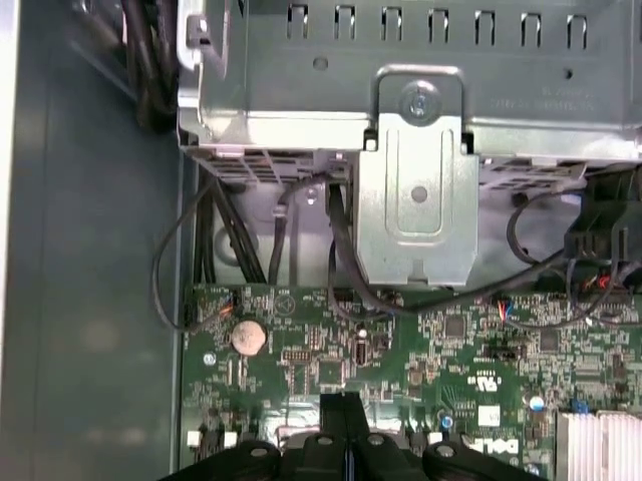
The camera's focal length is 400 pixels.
depth reading for pixel (378, 291) (mm) ... 239
the silver drive cage seen at (415, 180) camera range (mm) ... 158
closer one (pixel (129, 226), the green motherboard seen at (450, 346)) ... pixel (129, 226)
pixel (587, 18) depth (from camera) (mm) ... 159
pixel (585, 99) distance from lens (mm) ... 159
3D dist the green motherboard seen at (450, 346) to the silver drive cage seen at (415, 180) (mm) ... 125
pixel (309, 134)–pixel (458, 245) distance (mm) ... 74
measured depth of pixel (309, 134) (mm) ... 161
